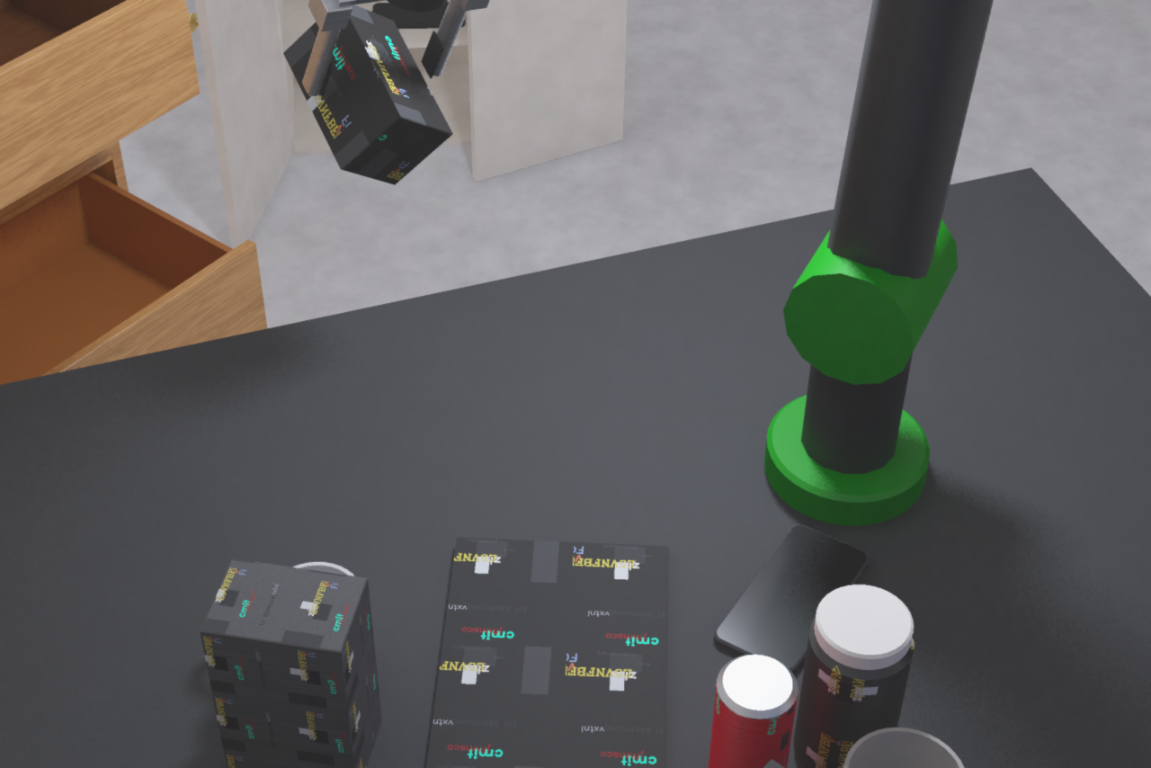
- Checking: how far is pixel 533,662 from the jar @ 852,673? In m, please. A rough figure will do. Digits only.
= 0.3
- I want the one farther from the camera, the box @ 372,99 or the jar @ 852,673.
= box
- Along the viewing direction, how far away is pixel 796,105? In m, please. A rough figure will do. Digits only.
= 3.1
